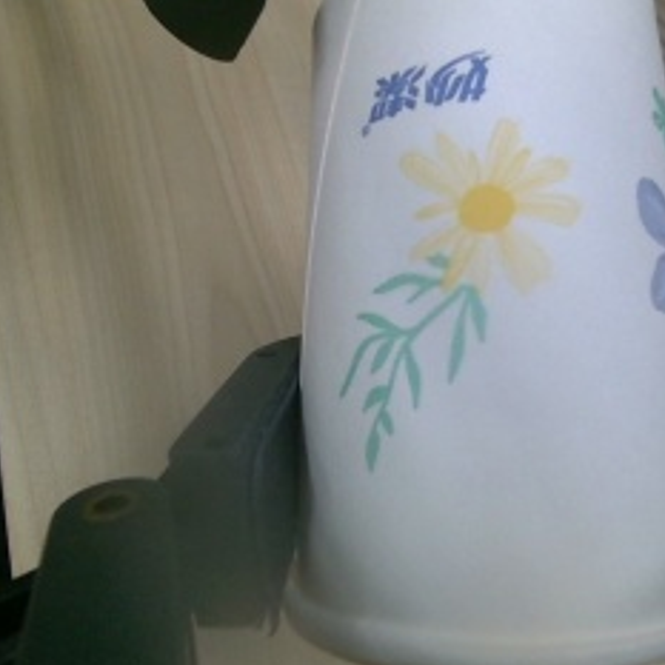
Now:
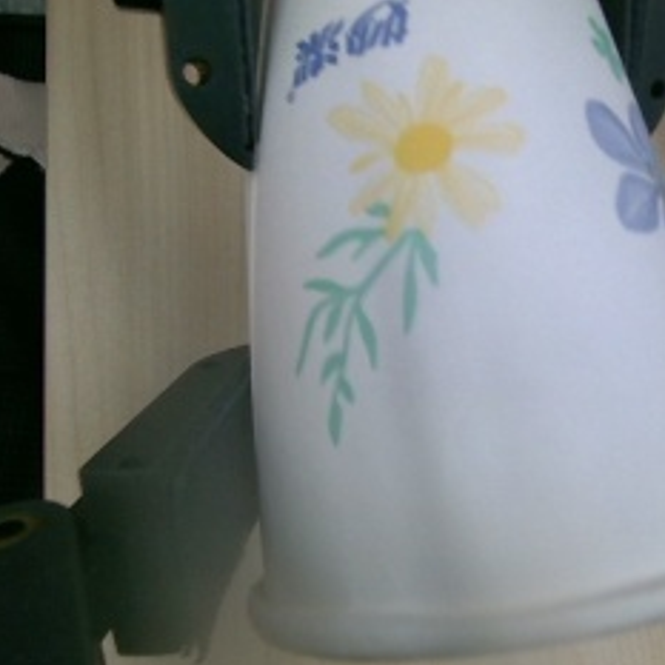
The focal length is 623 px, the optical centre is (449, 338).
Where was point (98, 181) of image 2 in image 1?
[31, 295]
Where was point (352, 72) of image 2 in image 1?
moved
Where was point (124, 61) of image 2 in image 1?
[41, 186]
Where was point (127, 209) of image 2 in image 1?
[60, 315]
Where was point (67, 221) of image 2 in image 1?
[6, 337]
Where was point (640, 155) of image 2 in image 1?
moved
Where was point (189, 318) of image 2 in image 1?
[131, 401]
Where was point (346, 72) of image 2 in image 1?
moved
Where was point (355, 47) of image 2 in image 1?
moved
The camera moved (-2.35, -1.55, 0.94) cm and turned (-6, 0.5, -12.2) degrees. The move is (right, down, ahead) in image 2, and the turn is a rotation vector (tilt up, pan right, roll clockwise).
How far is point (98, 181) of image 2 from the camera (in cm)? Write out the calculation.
In image 1: (31, 295)
Lens distortion: small
Without the rotation = (31, 295) rotated by (6, -0.5, 12.2) degrees = (41, 138)
Shift in x = 41 - 98 = -57 px
Pixels from centre = 41 - 449 = -408 px
Depth = (focal length × move right - pixels from centre × move ahead) / shift = (623 × (-2.35) - (-408) × 0.94) / (-57) = (-1464.05 - (-383.52)) / (-57) = -1080.53 / (-57) = 19.0 cm
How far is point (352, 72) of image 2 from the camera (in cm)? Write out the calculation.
In image 1: it moved, so can't triangulate
Depth ≈ 7.0 cm
